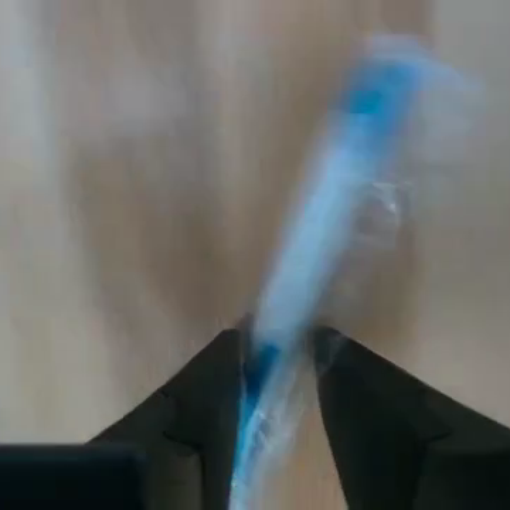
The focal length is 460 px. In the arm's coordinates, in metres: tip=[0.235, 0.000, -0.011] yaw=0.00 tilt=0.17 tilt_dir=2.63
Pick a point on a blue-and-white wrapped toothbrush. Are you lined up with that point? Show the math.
Blue-and-white wrapped toothbrush: pixel (329, 255)
Spot straight below the gripper: (282, 339)
Error right in the image ~ 0.009 m
Error up in the image ~ 0.023 m
Image right, in the arm's axes = (cos(yaw), sin(yaw)) = (cos(0.00), sin(0.00)) = (1.000, 0.000)
Image up, in the arm's axes = (-sin(yaw), cos(yaw)) = (0.000, 1.000)
Move = error right * image right + error up * image up = 0.009 * (1.000, 0.000) + 0.023 * (0.000, 1.000) = (0.009, 0.023) m
Goal = tip + move = (0.235, 0.000) + (0.009, 0.023) = (0.244, 0.023) m
Distance to move = sqrt(0.009**2 + 0.023**2) = 0.025 m
Lined up (within 0.02 m)? 0.025 >= 0.02, so no
